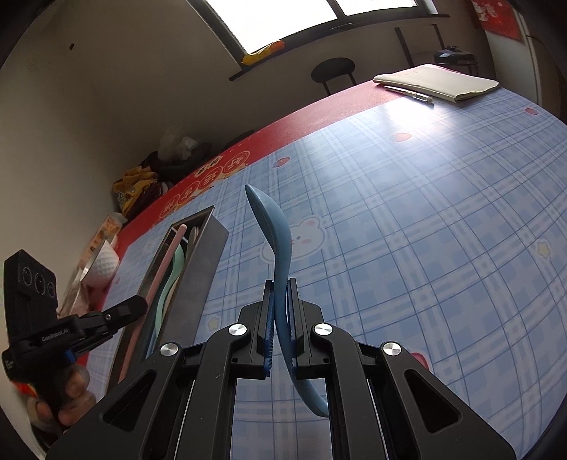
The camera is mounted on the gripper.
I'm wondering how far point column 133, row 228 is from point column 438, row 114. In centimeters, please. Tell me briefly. Straight line: 83.0 cm.
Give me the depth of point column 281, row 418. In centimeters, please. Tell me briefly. It's roughly 10.3 cm from the lens.
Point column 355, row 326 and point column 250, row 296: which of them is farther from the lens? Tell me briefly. Point column 250, row 296 is the farther one.
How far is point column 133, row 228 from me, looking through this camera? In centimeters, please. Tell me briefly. About 61.7 cm.
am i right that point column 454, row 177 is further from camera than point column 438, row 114 No.
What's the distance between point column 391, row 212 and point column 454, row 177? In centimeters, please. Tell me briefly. roughly 7.6 cm
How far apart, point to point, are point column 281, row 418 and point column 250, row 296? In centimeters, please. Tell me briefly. Approximately 10.8 cm.
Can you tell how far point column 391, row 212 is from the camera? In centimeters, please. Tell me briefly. Roughly 16.5 cm.
